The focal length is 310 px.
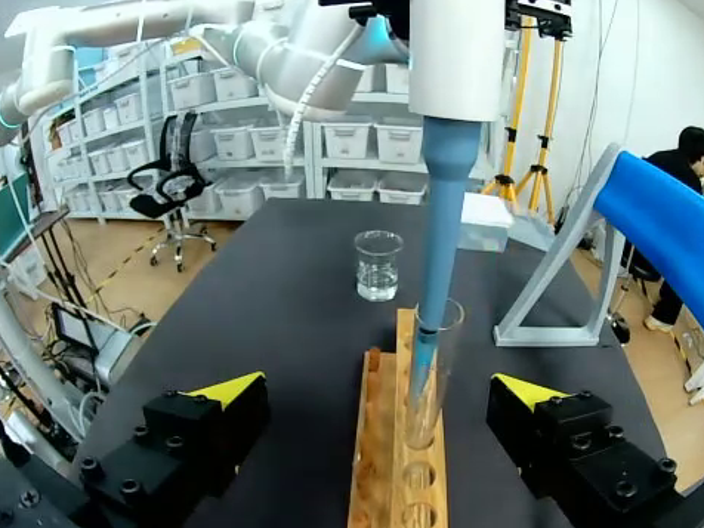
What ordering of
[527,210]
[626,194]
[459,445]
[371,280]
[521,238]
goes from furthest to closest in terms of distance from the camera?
[527,210] → [521,238] → [371,280] → [459,445] → [626,194]

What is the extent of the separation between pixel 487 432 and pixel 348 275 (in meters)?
0.312

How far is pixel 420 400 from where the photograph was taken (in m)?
0.152

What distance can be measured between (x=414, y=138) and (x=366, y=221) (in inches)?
47.64

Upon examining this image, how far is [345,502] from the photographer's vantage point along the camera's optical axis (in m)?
0.215

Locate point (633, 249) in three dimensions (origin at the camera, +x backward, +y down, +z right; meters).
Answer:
(-1.005, -0.076, 1.296)

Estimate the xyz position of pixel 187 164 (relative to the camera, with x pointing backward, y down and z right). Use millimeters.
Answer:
(-1676, -609, -1033)

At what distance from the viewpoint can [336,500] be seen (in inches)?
8.49

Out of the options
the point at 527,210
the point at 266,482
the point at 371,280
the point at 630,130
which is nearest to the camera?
the point at 266,482

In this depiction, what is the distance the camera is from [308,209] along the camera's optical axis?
0.708 meters

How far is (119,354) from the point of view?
84.5 centimetres

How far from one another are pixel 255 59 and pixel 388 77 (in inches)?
57.01

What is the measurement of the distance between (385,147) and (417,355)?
175.2 cm

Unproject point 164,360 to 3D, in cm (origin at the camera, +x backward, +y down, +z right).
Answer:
(-34.4, 12.4, -24.9)

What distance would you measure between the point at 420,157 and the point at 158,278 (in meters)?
1.821

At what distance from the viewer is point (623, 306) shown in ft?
4.716

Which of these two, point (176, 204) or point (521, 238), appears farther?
point (176, 204)

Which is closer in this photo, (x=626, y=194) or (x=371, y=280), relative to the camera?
(x=626, y=194)

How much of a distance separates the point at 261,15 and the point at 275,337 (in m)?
1.981

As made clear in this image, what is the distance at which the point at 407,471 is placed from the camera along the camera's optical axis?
0.168m

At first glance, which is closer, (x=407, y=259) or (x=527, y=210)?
(x=407, y=259)

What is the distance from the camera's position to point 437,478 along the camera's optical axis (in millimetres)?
161

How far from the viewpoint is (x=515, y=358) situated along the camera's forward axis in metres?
0.336
